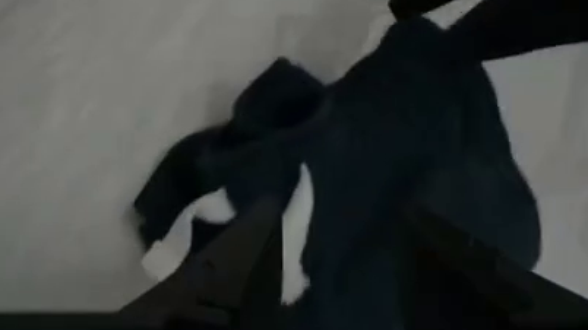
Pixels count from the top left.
Between the spot at pixel 555,102 and the spot at pixel 148,140, the object deeper in the scene is the spot at pixel 555,102.
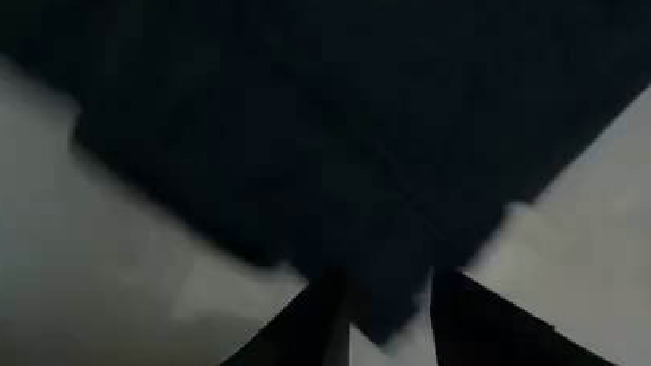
Between the spot at pixel 486,282 and the spot at pixel 96,261, the object deeper in the scene is the spot at pixel 486,282.
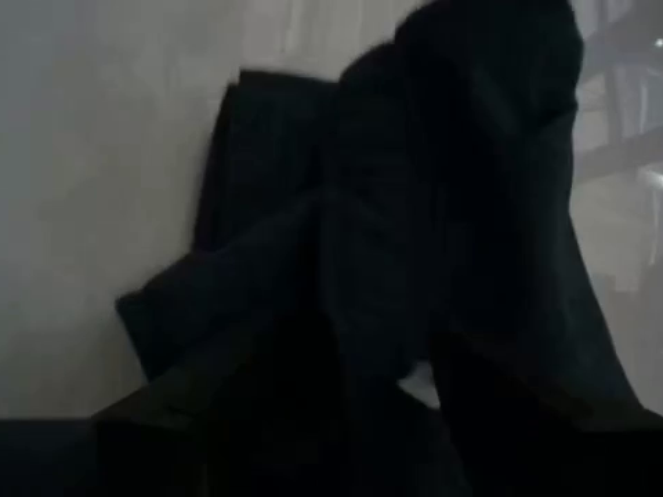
Between the spot at pixel 394,123 and the spot at pixel 239,75, the object deeper in the scene is the spot at pixel 239,75.
